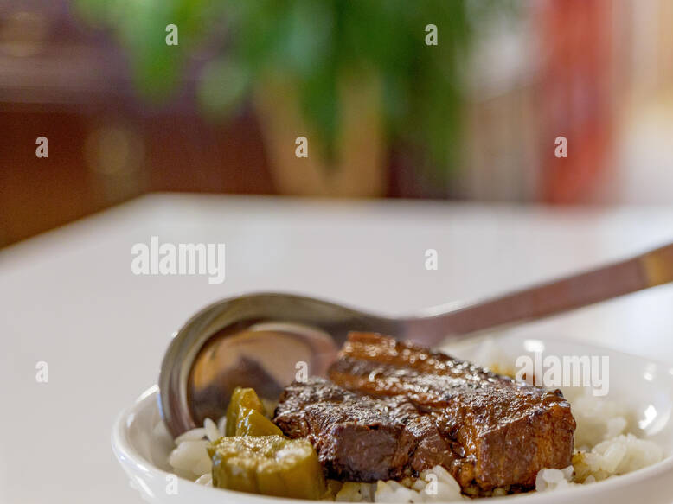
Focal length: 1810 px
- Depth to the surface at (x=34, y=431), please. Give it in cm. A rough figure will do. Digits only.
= 60
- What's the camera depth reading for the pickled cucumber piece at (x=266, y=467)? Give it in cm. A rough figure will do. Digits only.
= 40
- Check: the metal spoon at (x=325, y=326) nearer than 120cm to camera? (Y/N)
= Y
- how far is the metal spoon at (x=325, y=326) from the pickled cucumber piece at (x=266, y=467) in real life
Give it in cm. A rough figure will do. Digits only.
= 11
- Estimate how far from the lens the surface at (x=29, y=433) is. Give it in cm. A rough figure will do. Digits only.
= 60
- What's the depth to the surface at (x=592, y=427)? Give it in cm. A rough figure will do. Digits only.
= 45
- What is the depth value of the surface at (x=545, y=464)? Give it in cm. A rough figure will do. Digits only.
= 41
